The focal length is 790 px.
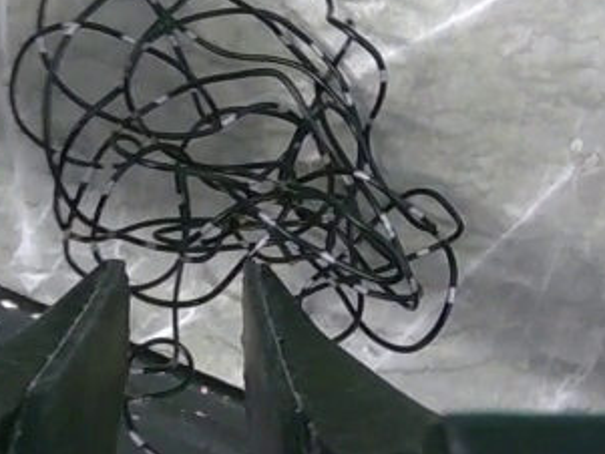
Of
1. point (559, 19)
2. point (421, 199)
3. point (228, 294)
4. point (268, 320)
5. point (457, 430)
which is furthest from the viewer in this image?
point (228, 294)

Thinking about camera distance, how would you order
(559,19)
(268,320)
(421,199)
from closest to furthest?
(268,320)
(559,19)
(421,199)

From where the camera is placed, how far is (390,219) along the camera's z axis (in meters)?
0.191

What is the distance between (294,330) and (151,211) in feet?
0.365

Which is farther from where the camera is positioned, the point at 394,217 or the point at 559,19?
the point at 394,217

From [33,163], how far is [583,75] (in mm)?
142

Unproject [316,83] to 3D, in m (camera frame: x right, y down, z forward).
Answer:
(0.003, -0.034, 0.184)

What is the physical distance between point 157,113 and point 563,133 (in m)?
0.096

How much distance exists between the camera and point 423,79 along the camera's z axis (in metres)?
0.177

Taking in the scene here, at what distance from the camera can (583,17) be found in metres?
0.164

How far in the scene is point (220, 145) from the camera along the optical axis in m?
0.197

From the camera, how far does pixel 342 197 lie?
0.191 m

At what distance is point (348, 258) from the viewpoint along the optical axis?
0.196 m

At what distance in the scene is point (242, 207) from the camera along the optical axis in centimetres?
20.0

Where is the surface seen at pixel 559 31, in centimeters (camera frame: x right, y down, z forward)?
(5.2, -4.0, 16.6)

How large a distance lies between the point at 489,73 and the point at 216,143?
0.220 feet

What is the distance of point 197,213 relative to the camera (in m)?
0.206

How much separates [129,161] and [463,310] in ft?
0.302

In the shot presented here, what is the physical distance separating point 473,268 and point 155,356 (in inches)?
3.66

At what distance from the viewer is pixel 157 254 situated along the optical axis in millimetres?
214

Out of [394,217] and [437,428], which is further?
[394,217]

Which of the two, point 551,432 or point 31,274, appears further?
point 31,274

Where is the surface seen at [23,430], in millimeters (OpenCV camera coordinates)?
(-26, 19, 71)
